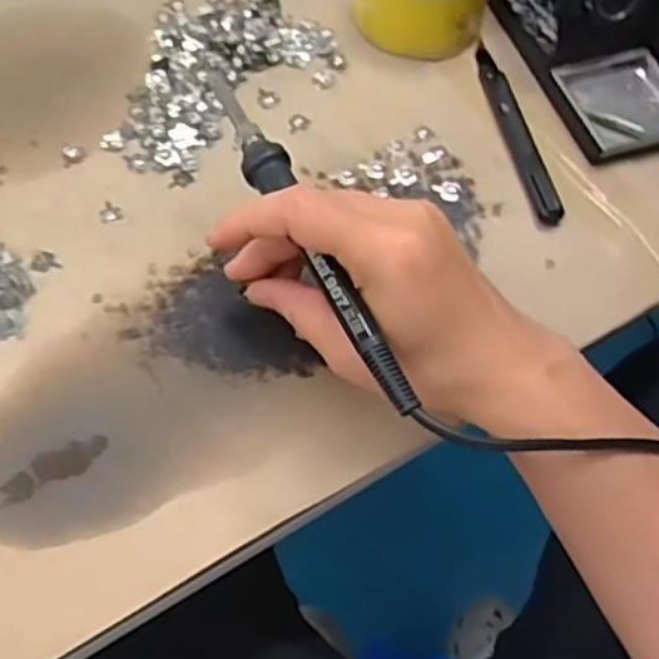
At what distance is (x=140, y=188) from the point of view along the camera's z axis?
0.44 m

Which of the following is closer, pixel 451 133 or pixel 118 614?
pixel 118 614

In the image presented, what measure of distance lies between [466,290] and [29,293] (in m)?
0.23

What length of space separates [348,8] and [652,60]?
0.645 ft

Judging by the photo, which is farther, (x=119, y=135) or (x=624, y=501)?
(x=119, y=135)

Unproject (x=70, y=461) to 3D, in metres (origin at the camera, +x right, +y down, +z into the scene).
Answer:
(-0.126, 0.064, 0.358)

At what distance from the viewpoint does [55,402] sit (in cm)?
37.2

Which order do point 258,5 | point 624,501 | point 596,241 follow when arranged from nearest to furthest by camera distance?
point 624,501, point 596,241, point 258,5

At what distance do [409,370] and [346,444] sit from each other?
0.200 feet

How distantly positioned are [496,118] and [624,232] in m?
0.11

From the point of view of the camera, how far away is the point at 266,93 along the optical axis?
475 mm

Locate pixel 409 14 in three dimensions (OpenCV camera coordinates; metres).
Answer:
(0.048, -0.192, 0.468)

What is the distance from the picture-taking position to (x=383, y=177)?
45.1 centimetres

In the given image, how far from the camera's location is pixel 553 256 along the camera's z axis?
431 mm

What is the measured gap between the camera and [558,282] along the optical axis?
0.42 metres

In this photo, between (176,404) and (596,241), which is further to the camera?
(596,241)

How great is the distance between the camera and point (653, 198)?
1.476 ft

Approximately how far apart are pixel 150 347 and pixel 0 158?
15.9 centimetres

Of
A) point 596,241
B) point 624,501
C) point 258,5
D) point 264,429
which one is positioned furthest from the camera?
point 258,5

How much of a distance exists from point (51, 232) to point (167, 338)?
9.6 cm

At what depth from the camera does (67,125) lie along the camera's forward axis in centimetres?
45.6

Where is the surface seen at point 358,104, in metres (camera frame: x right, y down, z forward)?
(0.018, -0.140, 0.476)

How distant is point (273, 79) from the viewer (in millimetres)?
480
